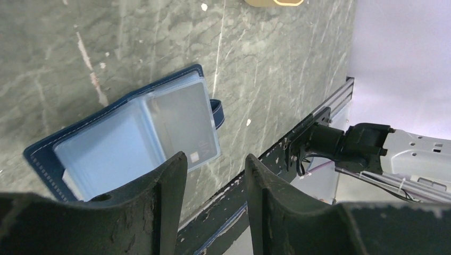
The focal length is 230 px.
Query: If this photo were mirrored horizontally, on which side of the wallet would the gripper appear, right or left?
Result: left
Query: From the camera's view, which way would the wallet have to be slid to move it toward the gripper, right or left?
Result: right
